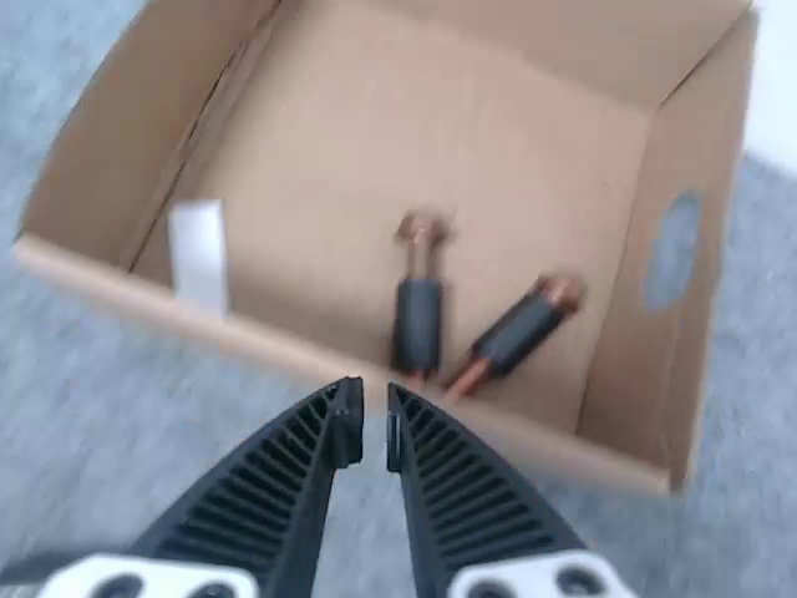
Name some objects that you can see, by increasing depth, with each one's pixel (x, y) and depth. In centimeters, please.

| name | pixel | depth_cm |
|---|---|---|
| black and copper tool | [416, 338] | 20.6 |
| black and copper tool | [553, 298] | 21.6 |
| white plastic strip | [196, 228] | 21.8 |
| cardboard box | [599, 140] | 26.1 |

